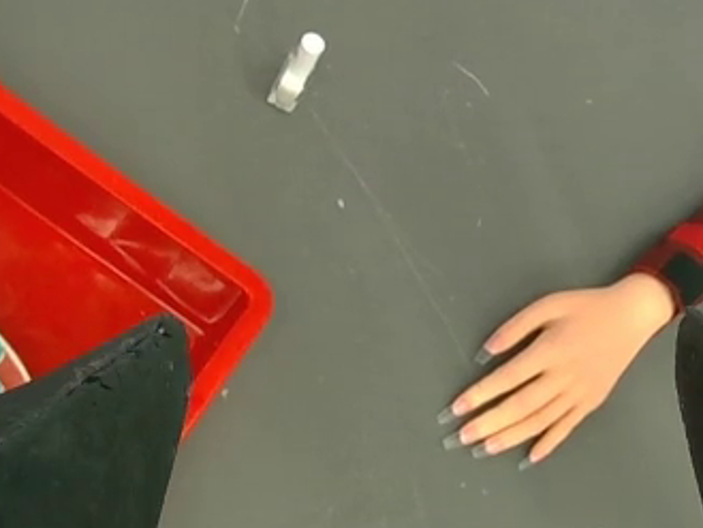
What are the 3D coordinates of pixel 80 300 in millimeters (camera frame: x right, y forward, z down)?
(-160, 511, 21)

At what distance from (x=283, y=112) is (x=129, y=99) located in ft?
0.354

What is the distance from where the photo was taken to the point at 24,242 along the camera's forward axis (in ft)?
1.678

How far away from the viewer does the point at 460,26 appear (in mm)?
710

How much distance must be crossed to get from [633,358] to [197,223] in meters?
0.332

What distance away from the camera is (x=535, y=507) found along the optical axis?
570 mm

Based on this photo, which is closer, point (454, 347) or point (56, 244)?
point (56, 244)

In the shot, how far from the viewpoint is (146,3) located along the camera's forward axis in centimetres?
60.4

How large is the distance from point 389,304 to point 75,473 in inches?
18.96

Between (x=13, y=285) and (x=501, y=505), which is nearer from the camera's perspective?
(x=13, y=285)

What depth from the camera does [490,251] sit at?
0.635 metres

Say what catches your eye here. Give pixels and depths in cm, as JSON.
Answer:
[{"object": "nails", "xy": [451, 441], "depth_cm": 56.5}]

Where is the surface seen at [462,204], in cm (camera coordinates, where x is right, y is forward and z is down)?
(8.6, 64.1, -4.6)

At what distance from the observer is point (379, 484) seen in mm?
537

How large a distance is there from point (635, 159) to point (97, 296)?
474 mm

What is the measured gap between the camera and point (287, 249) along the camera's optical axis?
57.3cm

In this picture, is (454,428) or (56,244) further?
(454,428)

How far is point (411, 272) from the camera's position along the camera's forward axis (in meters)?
0.603
